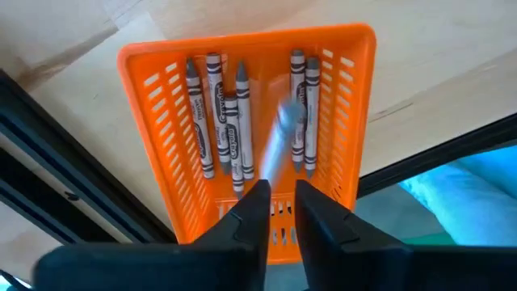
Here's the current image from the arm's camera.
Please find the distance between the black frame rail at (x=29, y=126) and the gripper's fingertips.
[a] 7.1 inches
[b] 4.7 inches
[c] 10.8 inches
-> a
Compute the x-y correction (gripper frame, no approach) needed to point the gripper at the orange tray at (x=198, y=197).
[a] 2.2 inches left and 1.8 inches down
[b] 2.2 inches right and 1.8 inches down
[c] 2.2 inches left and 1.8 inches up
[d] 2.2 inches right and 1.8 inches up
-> a
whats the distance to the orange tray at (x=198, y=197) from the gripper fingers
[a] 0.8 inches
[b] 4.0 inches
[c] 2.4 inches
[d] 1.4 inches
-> b
